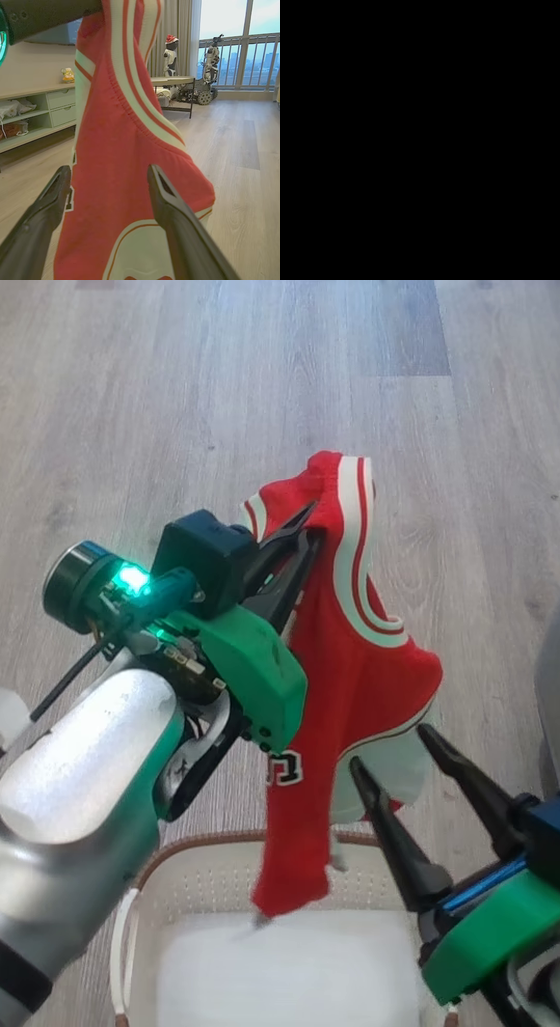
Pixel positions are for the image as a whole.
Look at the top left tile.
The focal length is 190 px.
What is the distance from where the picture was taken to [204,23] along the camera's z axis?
354.7 centimetres

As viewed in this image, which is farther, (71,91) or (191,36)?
(191,36)

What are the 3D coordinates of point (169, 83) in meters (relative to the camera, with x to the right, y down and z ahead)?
(0.296, -0.584, 2.092)

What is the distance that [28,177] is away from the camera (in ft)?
3.891

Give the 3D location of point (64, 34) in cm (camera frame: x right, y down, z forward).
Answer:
(-79.4, -110.9, 193.5)

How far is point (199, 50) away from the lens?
3.591m

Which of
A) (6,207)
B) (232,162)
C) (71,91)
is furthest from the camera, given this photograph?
(71,91)

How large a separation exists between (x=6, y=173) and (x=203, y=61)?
126.31 inches

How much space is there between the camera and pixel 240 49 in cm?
348.3

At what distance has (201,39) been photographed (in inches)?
144.20

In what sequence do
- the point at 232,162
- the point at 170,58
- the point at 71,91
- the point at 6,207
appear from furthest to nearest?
the point at 170,58 > the point at 71,91 > the point at 232,162 > the point at 6,207

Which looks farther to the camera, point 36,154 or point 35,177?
point 36,154

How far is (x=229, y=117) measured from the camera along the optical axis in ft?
7.899

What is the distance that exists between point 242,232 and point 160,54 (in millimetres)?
3228

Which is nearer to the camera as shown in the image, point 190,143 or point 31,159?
point 31,159

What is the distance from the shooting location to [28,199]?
96.8cm

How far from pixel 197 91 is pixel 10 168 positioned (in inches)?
114.51

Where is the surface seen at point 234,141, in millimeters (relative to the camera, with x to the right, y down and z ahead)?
(761, 16, 1734)

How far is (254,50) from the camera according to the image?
3409 millimetres

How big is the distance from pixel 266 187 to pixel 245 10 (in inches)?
129.58

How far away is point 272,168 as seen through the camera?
1.308 meters

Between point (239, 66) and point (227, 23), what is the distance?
72.8 cm

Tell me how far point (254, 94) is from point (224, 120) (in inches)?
55.17
